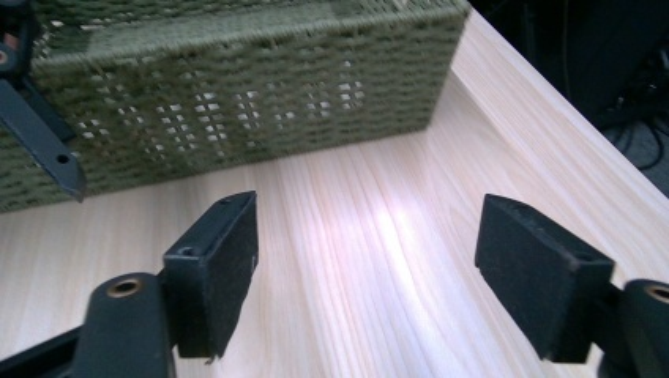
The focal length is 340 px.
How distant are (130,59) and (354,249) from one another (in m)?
0.189

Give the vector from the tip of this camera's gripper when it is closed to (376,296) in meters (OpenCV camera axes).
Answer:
(0.020, 0.068, 0.123)

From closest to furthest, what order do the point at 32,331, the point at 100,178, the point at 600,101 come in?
the point at 32,331, the point at 100,178, the point at 600,101

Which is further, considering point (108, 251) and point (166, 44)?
point (108, 251)

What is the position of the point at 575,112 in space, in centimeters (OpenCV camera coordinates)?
(24.2, -7.7, 34.2)

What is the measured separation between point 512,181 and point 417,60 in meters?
0.132

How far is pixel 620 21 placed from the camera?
94.2cm

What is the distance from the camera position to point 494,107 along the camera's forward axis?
0.344m

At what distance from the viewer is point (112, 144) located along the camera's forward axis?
9.55 inches

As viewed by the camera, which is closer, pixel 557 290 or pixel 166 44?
pixel 557 290

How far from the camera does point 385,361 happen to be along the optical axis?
0.213 m

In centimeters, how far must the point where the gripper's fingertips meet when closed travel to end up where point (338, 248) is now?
14.9

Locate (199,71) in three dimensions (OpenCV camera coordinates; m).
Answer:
(-0.085, -0.074, 0.216)

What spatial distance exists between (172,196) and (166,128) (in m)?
0.063

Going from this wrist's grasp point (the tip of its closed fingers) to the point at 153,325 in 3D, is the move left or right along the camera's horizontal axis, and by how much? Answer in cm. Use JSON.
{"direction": "left", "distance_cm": 3.7}

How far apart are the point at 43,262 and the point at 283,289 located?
179mm

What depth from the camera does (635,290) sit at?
0.062 metres

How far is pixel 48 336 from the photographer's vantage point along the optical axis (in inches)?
8.65

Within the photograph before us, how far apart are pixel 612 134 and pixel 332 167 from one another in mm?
1346

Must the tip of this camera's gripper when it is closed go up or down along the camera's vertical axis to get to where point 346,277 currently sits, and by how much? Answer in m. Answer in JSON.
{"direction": "down", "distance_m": 0.057}

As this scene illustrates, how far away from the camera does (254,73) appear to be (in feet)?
0.751

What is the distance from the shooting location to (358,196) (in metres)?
0.282

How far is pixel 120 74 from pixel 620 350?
0.814 ft

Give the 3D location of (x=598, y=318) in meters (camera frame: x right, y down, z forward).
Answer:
(0.051, 0.025, 0.065)

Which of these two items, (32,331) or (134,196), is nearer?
(32,331)

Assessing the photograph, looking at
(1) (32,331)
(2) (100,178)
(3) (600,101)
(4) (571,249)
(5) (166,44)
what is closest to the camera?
(4) (571,249)

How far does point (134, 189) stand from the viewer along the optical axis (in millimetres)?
286
